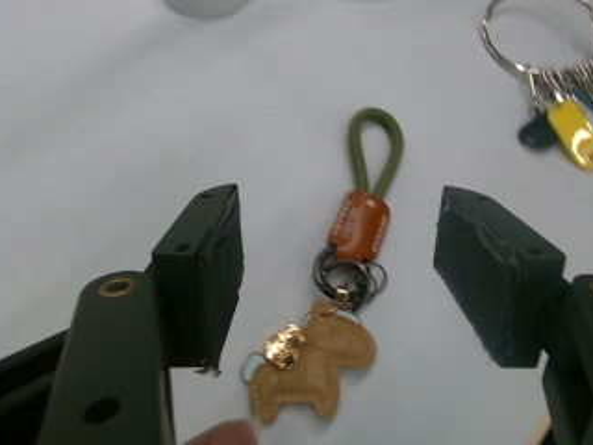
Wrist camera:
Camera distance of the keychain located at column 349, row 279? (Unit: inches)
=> 7.5 in or so.
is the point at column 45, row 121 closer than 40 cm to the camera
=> Yes
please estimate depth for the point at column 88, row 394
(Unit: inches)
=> Approximately 2.1 in.
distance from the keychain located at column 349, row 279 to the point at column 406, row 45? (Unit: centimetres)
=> About 18.2 cm, straight-line.
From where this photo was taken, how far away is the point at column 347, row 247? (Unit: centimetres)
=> Somewhere near 19.2 cm.
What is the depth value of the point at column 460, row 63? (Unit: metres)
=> Its depth is about 0.272 m.
